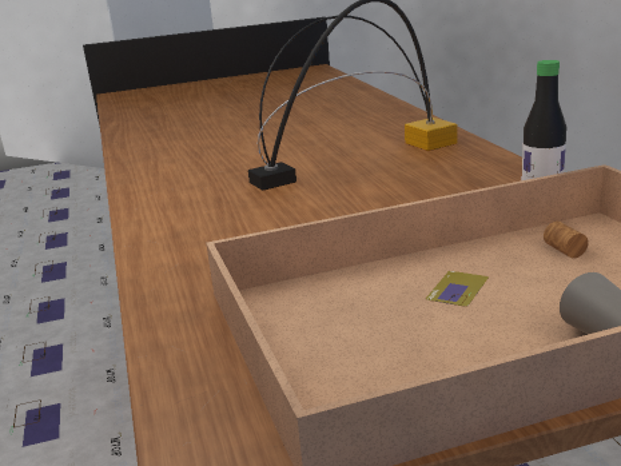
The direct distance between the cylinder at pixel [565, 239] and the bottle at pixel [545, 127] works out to 0.179m.
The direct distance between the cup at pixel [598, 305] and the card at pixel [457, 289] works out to 0.203m.
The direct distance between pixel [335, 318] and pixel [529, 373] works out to 0.284m.
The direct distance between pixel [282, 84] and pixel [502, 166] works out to 1.051m.
